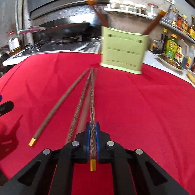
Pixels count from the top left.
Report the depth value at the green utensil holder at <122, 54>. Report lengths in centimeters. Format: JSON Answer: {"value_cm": 25.0}
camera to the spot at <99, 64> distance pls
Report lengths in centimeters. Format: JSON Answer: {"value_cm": 30.5}
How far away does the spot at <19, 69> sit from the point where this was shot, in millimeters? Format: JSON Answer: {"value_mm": 317}
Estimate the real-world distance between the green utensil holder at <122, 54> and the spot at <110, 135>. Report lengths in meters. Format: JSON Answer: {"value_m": 0.229}
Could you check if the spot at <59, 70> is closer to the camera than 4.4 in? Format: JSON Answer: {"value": false}
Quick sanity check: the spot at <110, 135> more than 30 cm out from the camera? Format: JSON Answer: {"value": false}
